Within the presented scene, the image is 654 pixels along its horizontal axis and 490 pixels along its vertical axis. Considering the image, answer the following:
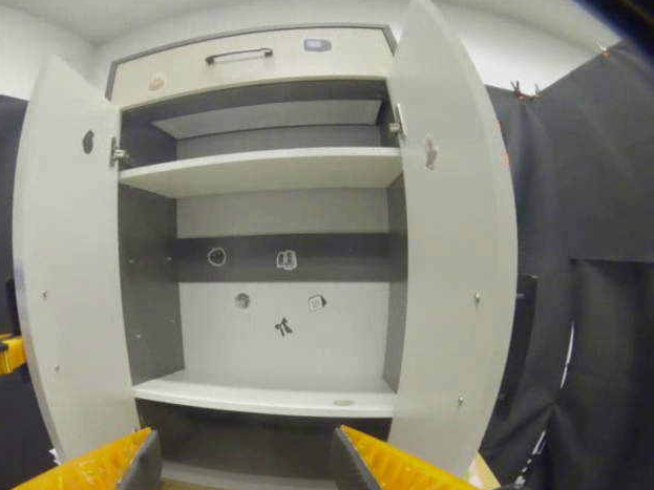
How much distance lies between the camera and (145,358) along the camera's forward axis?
565mm

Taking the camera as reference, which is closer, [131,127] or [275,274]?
[131,127]

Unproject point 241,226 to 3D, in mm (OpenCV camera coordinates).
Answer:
(-201, -54, 789)

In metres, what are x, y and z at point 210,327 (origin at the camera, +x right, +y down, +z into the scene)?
(-0.291, 0.235, 0.783)

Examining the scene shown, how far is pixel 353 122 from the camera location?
2.372ft

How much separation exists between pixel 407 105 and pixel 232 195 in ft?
1.672

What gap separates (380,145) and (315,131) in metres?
0.152

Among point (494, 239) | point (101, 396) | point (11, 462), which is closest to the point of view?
point (494, 239)

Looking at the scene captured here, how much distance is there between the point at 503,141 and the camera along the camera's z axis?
0.227 m

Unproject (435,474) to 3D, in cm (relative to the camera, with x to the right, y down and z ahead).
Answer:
(4.6, 8.7, 8.9)

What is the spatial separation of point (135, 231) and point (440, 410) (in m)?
0.602

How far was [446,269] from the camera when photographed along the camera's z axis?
0.335 m

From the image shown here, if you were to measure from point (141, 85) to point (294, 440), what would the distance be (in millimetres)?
942

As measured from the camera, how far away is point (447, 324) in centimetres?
32.3

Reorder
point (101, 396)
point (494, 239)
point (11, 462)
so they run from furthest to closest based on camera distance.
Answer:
point (11, 462) > point (101, 396) > point (494, 239)

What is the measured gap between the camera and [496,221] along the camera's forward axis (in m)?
0.228

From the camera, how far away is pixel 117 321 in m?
0.469

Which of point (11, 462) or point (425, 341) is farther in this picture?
point (11, 462)

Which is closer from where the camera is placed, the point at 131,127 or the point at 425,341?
the point at 425,341

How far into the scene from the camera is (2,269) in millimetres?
667

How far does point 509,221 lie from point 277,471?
0.717 meters

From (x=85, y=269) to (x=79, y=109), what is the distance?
0.925ft

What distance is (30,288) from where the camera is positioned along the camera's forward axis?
272 mm
